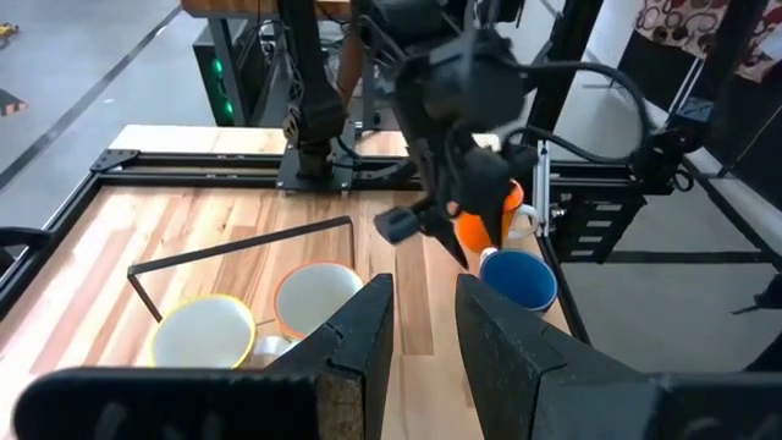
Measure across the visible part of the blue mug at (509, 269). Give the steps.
Actual span ≈ 9.5 cm
Edges: (481, 254), (557, 297)
Span in pixels = sqrt((557 - 481)^2 + (297 - 254)^2) = 87 px
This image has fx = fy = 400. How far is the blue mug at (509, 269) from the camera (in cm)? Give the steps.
Distance from the camera = focal length * actual span / span in pixels = 400 * 9.5 / 87 = 43.7 cm
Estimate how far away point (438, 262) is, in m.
0.593
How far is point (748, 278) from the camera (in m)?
1.760
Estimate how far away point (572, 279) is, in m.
1.699
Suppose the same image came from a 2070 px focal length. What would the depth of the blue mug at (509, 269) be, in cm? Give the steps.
Distance from the camera = focal length * actual span / span in pixels = 2070 * 9.5 / 87 = 226.0 cm
